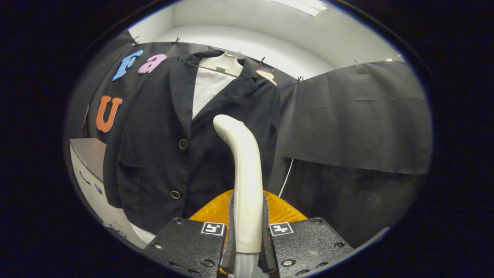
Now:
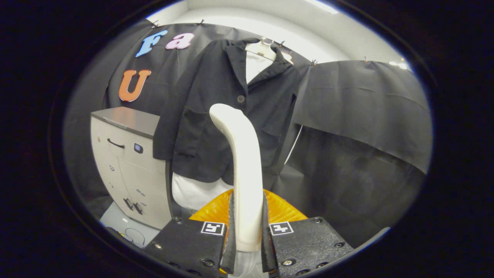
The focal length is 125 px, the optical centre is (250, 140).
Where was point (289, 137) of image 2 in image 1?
[277, 175]
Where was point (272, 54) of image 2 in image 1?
[237, 68]
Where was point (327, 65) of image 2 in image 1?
[314, 80]
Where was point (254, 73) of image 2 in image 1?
[205, 100]
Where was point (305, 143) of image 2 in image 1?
[299, 177]
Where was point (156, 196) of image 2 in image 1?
out of view
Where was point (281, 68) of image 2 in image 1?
[247, 85]
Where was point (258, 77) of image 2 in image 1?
[210, 105]
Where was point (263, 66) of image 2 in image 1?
[221, 86]
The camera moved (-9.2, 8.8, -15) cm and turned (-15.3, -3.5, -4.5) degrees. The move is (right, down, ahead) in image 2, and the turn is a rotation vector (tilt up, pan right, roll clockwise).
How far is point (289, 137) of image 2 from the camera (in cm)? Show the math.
Match in image 1: (277, 175)
Lens distortion: too large to triangulate
Depth ~ 103.1 cm
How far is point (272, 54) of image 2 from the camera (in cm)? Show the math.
Match in image 1: (237, 68)
Lens distortion: too large to triangulate
Depth ~ 39.5 cm
